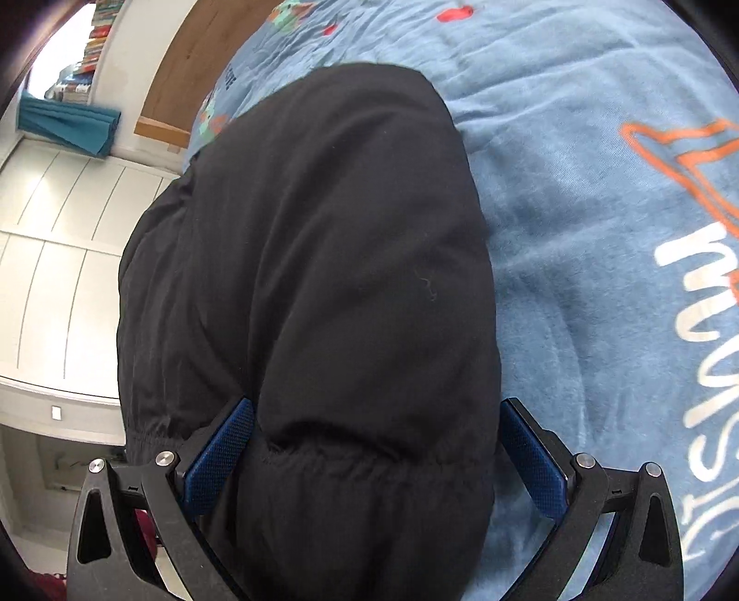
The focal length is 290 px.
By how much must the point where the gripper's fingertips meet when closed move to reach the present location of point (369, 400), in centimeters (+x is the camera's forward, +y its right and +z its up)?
(-5.3, -0.3, 1.3)

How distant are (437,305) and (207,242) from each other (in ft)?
0.347

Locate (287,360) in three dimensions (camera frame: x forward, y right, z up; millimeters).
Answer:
(85, -27, -14)

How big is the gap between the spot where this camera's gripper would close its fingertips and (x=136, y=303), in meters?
0.158

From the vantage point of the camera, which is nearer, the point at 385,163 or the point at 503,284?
the point at 385,163

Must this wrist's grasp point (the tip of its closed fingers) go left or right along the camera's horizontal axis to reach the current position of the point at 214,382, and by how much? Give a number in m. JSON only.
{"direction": "left", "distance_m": 0.071}

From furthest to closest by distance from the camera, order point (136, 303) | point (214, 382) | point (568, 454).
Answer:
point (136, 303)
point (214, 382)
point (568, 454)

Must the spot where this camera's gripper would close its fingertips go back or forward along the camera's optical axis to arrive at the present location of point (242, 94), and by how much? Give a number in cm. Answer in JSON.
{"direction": "forward", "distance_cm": 52.7}

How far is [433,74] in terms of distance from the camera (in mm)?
149

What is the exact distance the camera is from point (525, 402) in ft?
0.313

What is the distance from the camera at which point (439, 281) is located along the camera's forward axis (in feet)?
0.265

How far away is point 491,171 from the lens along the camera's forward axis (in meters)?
0.116

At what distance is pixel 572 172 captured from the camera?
0.281 ft

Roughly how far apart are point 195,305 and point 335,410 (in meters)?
0.086

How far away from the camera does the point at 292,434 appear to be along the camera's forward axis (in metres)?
0.083

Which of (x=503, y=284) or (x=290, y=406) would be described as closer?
(x=290, y=406)

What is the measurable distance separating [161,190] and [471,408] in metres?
1.899

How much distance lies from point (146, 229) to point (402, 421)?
0.200 meters

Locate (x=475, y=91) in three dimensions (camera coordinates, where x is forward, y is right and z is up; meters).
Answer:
(0.124, 0.060, 0.135)

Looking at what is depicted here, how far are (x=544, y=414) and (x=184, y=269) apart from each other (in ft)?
0.569

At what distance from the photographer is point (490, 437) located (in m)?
0.075

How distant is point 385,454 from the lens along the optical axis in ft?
0.249

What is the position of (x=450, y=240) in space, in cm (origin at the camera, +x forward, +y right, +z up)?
(8.3, 2.3, 2.3)

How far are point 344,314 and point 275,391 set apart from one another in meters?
0.034

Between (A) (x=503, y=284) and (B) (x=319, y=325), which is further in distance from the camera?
(A) (x=503, y=284)

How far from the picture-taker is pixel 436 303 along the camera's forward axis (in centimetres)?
8.0

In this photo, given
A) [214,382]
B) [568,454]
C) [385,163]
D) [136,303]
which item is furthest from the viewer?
[136,303]
